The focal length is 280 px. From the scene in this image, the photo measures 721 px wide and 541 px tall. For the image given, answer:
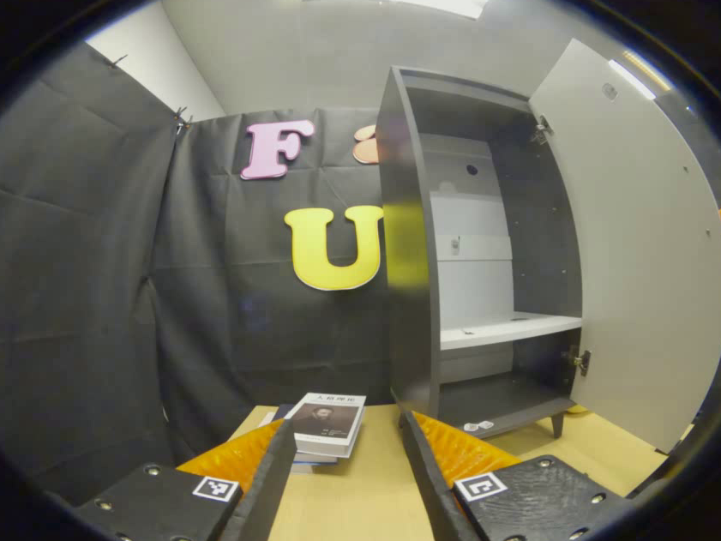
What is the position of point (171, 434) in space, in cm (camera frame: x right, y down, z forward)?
(-73.3, 71.5, 68.5)

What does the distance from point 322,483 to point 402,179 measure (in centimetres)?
74.9

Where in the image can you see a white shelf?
(511, 327)

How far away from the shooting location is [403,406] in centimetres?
56.3

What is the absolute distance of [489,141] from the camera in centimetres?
78.1

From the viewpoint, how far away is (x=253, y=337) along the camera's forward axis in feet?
2.876

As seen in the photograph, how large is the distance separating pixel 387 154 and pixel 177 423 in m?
1.317

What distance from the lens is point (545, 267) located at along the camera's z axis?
596mm

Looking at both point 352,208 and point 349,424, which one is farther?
point 352,208

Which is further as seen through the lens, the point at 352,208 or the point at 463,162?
the point at 352,208

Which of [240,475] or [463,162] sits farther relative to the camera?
[463,162]

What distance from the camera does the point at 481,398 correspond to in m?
0.549

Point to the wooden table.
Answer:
(348, 524)

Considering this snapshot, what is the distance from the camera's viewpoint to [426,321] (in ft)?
1.400

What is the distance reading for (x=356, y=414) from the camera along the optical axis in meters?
0.568

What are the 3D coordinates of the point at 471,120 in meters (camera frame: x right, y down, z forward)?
(0.330, -0.501, 0.640)

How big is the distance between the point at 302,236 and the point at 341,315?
1.143 feet

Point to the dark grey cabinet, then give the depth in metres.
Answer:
[409,257], 0.519 metres

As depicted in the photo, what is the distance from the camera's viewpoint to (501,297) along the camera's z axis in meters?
0.742

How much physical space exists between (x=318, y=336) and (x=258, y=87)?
8.622ft
